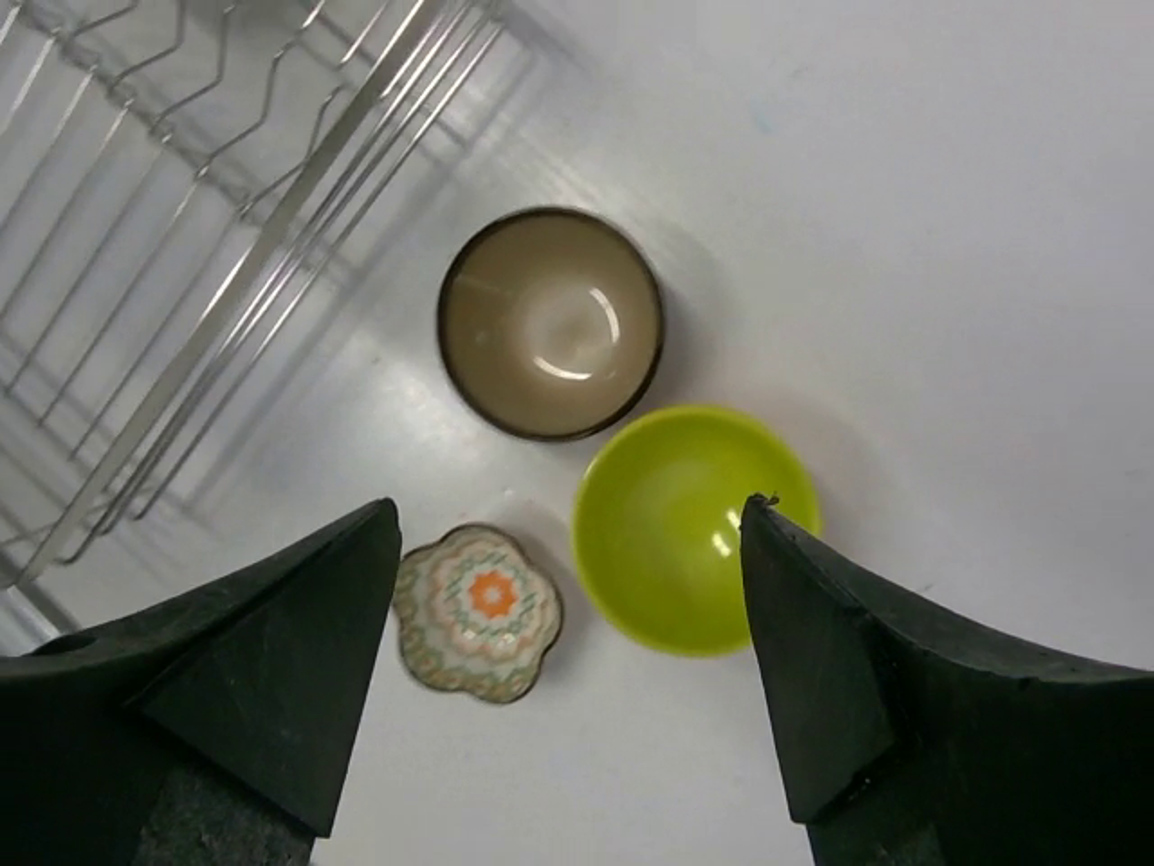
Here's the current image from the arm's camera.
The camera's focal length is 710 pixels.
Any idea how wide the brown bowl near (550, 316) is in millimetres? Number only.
109
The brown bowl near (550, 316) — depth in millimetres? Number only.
385
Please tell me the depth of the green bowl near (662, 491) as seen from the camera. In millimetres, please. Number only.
346
